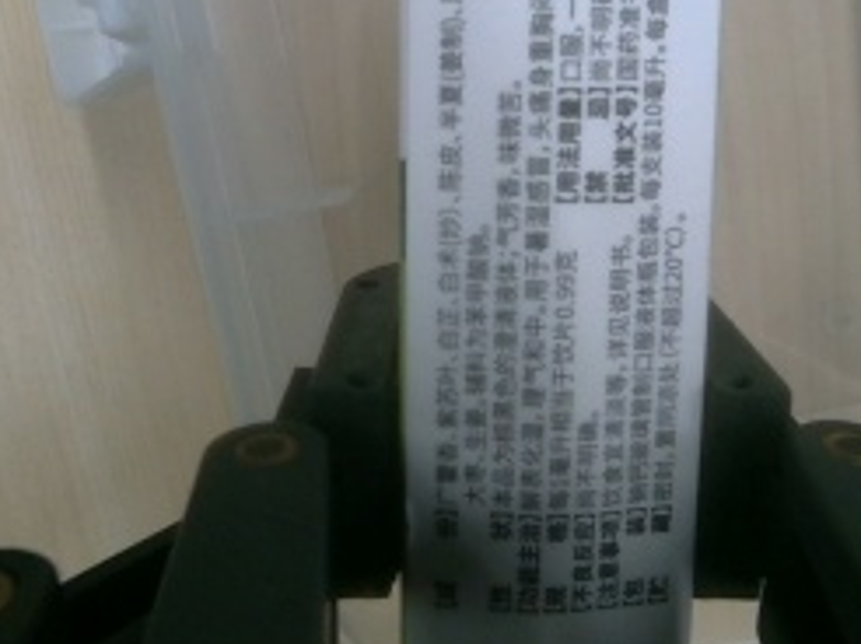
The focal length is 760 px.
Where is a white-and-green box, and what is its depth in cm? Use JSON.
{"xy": [558, 169], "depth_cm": 6.7}
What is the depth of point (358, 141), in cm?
21.4
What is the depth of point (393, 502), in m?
0.077
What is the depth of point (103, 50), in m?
0.205
